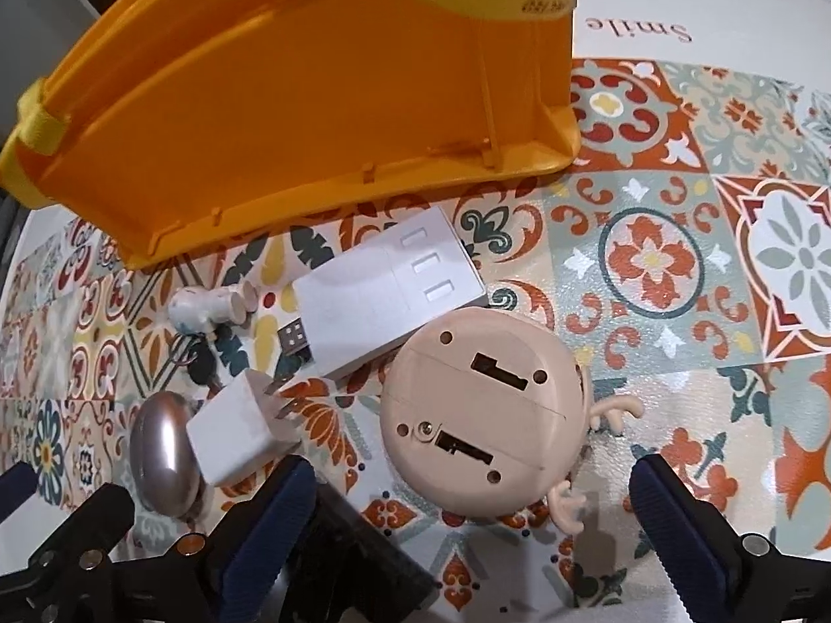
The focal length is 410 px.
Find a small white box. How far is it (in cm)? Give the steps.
Position in the image: (411, 275)
Edges: (305, 332), (466, 251)
Size in pixels = sqrt((466 - 305)**2 + (332 - 251)**2) = 180 px
Real size ~ 7.5 cm
Depth = focal length * real size / size in pixels = 410 * 7.5 / 180 = 17.1 cm
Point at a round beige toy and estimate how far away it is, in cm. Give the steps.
Position in the image: (488, 409)
Edges: (392, 365), (575, 460)
Size in pixels = sqrt((575 - 392)**2 + (460 - 365)**2) = 206 px
Real size ~ 6.7 cm
Depth = focal length * real size / size in pixels = 410 * 6.7 / 206 = 13.3 cm
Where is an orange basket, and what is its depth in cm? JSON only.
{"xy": [224, 104], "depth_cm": 11.6}
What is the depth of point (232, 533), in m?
0.07
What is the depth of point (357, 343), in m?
0.16
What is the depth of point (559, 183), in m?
0.18
